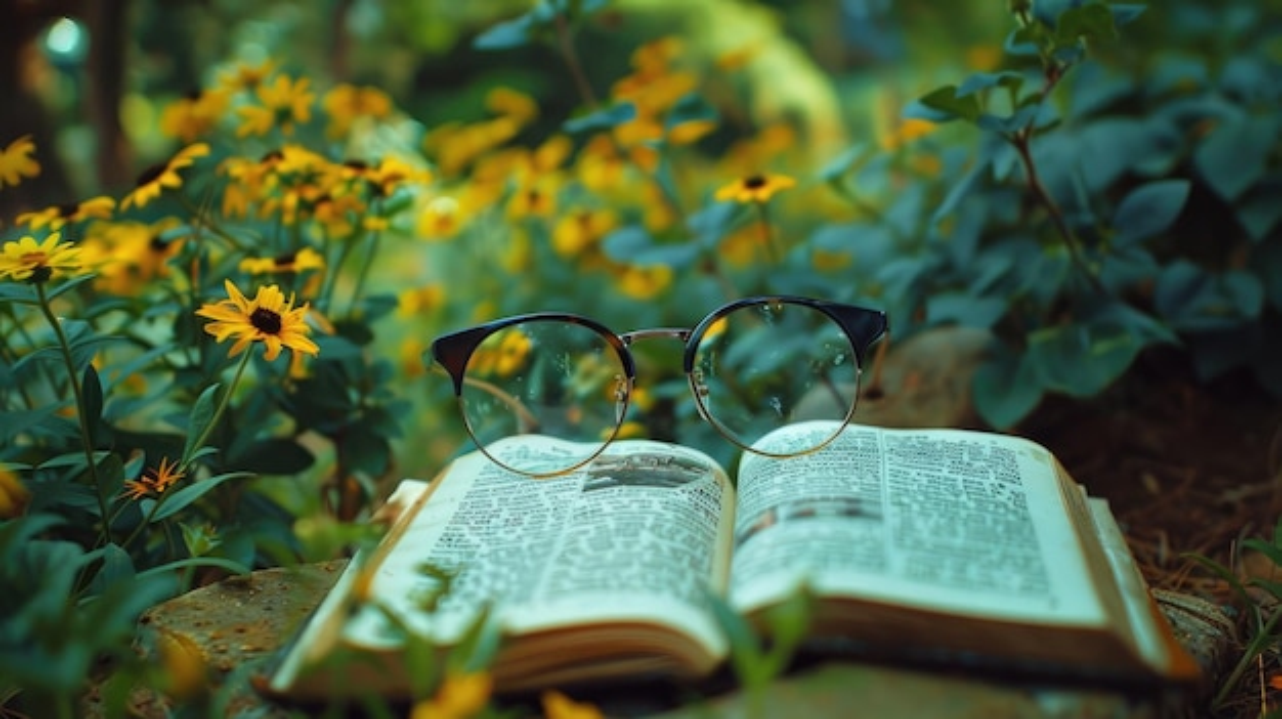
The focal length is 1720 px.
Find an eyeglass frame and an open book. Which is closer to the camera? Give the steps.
Eyeglass frame: at (621, 345), depth ≈ 57.1 cm
Open book: at (744, 547), depth ≈ 47.8 cm
Depths: 47.8 < 57.1
Closer to the camera: open book
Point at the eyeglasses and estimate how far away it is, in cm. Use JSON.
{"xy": [719, 373], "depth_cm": 63.7}
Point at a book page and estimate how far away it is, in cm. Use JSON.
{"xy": [560, 545], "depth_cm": 48.5}
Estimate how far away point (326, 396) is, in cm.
61.7
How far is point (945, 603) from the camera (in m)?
0.435
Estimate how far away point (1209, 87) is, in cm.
77.4
